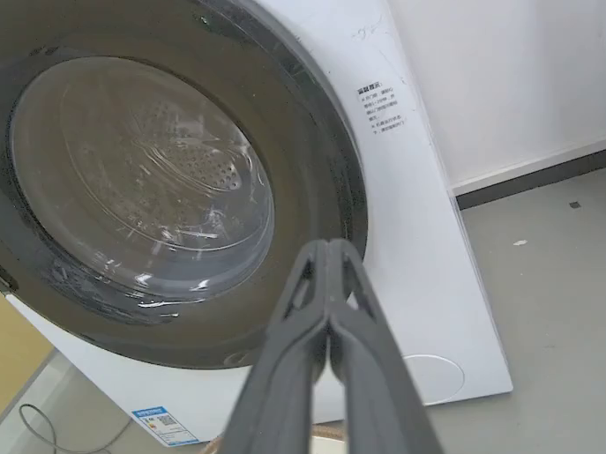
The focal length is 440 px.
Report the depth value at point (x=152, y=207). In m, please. 0.548 metres
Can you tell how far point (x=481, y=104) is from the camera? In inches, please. 34.7 inches
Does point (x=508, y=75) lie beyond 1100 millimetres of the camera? no
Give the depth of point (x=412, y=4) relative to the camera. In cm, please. 80.6 centimetres
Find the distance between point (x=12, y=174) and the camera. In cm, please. 50.2 centimetres
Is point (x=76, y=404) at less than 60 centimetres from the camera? no
